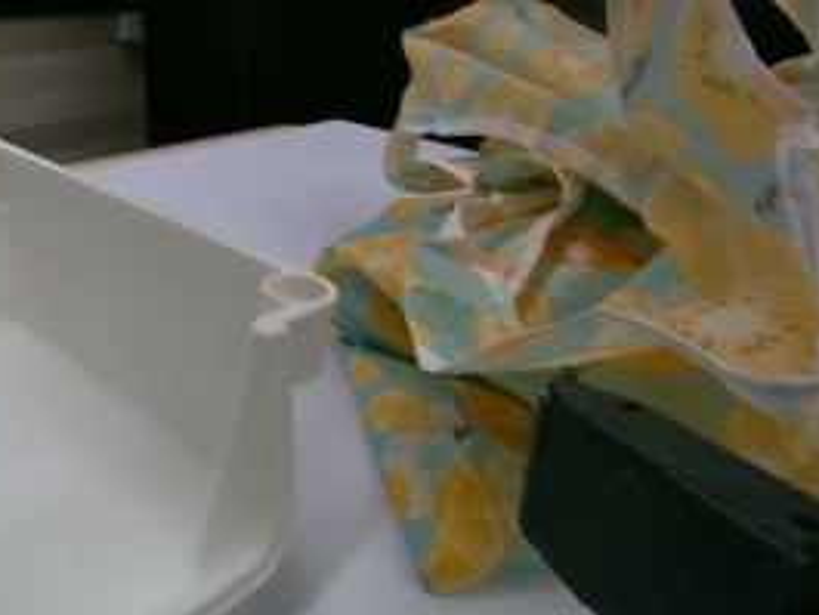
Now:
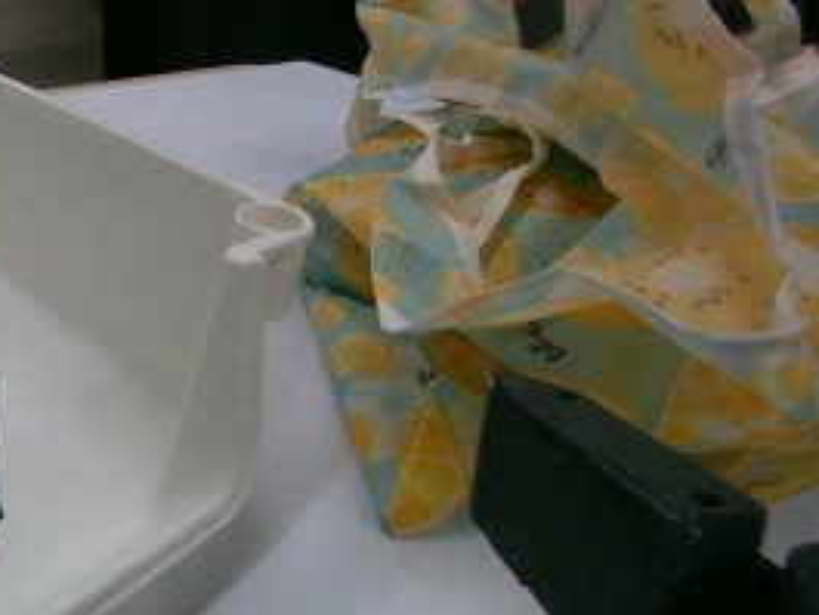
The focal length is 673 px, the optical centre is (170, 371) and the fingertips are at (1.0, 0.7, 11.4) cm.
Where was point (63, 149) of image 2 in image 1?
[103, 227]
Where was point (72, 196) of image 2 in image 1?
[113, 269]
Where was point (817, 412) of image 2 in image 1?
out of view
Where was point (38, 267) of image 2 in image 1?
[82, 336]
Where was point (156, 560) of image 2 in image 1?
out of view
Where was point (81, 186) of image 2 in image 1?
[121, 260]
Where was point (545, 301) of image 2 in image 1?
[588, 348]
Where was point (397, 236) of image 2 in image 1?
[427, 289]
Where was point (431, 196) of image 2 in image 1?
[460, 251]
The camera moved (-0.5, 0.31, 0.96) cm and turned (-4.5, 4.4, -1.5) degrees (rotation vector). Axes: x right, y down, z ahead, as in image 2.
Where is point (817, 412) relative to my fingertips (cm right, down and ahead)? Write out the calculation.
Match in image 1: out of view, so can't triangulate
Depth ≈ 17.4 cm
Right of the camera ≈ 16.9 cm
Down from the camera ≈ 1.1 cm
From the fingertips = (right, down, depth) - fingertips = (16.9, 1.1, 17.4) - (1.0, 0.7, 11.4) = (15.9, 0.4, 6.0) cm
Between the fingers? no
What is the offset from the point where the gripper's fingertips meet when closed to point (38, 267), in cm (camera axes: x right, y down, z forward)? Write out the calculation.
Match in image 1: (82, 336)
Lens distortion: small
Without the rotation = (82, 336) rotated by (4.5, -4.4, 1.5) degrees = (30, 279)
Disparity in y = 279 - 267 = 12 px
Pixels from centre = 279 - 371 = -92 px
Depth = (focal length × move down - pixels from centre × move ahead) / disparity = (673 × 0.31 - (-92) × 0.96) / 12 = (208.63 - (-88.32)) / 12 = 296.95 / 12 = 24.7 cm
Right of the camera = (x - centre x) × depth / focal length = (38 - 170) × 24.7 / 673 = -4.8 cm
Down from the camera = (y - centre y) × depth / focal length = (267 - 371) × 24.7 / 673 = -3.8 cm
From the fingertips = (right, down, depth) - fingertips = (-4.8, -3.8, 24.7) - (1.0, 0.7, 11.4) = (-5.8, -4.5, 13.3) cm
Between the fingers? no
